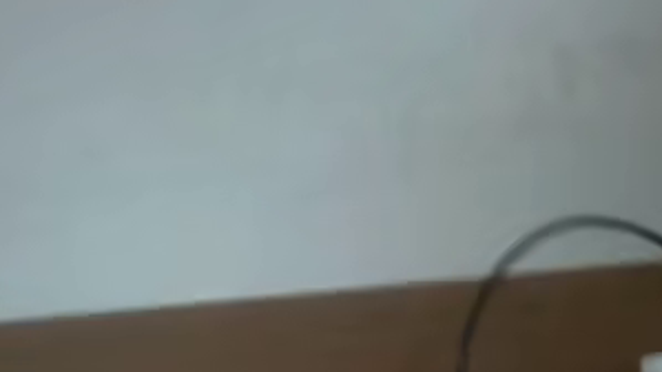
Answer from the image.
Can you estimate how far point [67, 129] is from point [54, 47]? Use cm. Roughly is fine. roughly 7 cm
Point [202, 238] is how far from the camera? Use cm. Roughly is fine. It's roughly 65 cm from the lens.
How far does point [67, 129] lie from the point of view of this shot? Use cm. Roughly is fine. That's 63 cm.
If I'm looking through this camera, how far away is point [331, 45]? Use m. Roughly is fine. Maybe 0.59 m.
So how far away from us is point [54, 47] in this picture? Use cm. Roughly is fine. Roughly 61 cm from the viewpoint.
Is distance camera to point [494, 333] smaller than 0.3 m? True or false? False.
